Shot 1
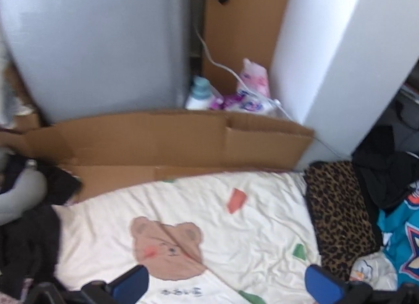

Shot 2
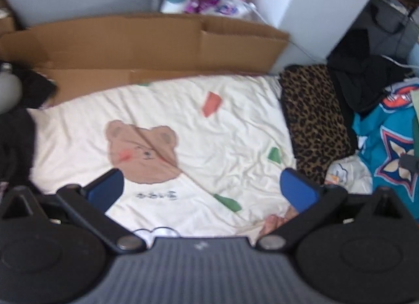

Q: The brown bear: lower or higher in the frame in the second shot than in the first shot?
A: higher
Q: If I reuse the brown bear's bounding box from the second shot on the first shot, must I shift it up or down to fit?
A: down
